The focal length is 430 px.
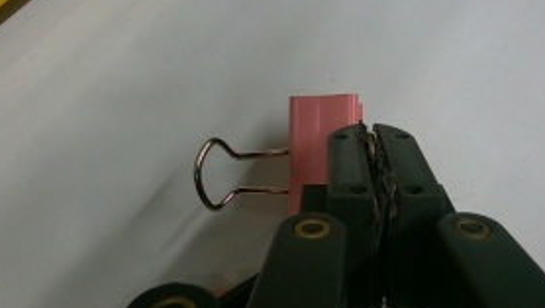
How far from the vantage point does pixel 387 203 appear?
0.082 m

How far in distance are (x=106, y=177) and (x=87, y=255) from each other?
25mm

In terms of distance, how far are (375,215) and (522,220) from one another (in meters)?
0.092

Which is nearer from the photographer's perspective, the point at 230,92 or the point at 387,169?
the point at 387,169

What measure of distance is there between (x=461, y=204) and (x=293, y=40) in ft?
0.285

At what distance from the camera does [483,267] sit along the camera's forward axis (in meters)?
0.061

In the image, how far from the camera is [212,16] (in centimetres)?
16.5

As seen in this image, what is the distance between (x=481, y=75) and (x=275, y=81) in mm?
81

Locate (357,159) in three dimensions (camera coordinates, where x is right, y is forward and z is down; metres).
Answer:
(0.019, 0.092, 0.001)

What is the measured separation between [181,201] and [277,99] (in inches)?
1.90

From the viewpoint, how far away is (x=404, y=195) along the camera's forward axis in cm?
7.7

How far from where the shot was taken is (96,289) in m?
0.136

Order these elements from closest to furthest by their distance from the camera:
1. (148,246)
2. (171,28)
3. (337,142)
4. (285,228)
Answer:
1. (285,228)
2. (337,142)
3. (148,246)
4. (171,28)

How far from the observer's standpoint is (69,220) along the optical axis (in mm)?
142

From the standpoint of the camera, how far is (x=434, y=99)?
0.508ft

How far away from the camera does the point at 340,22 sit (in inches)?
6.49

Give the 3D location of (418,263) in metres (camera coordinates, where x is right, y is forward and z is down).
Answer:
(0.028, 0.078, 0.021)

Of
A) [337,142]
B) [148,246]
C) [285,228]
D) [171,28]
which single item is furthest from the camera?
[171,28]

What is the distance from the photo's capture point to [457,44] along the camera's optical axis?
0.532 feet

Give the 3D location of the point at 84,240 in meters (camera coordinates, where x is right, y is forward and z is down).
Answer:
(-0.057, 0.140, 0.027)

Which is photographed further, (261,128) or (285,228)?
(261,128)

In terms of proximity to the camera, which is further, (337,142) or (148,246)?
(148,246)

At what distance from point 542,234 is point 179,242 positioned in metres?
0.124
